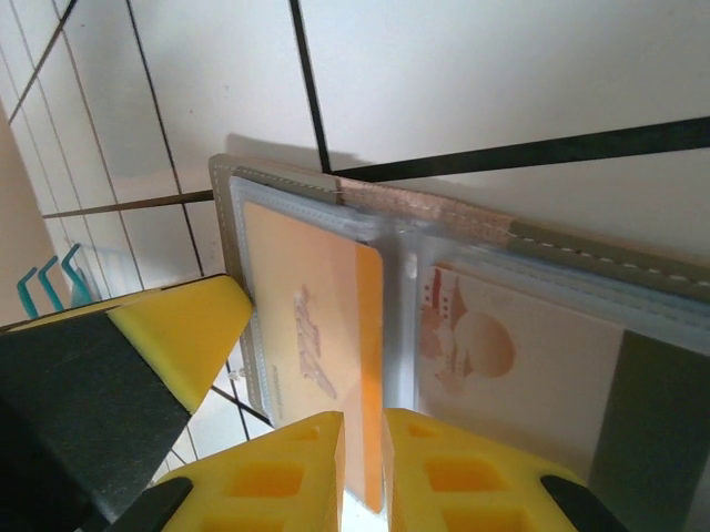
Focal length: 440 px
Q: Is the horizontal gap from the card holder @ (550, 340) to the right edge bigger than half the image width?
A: no
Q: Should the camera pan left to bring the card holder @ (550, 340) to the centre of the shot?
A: no
